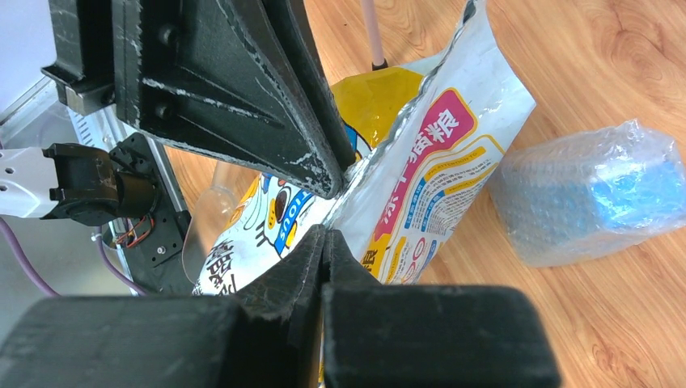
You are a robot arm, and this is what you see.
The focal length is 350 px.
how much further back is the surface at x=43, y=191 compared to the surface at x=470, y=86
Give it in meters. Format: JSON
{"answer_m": 0.178}
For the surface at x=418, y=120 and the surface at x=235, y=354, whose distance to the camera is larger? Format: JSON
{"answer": "surface at x=418, y=120"}
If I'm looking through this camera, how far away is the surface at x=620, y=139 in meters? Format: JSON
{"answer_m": 0.160}
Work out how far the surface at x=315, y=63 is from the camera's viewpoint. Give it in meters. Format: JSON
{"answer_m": 0.134}
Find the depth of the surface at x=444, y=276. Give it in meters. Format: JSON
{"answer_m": 0.382}
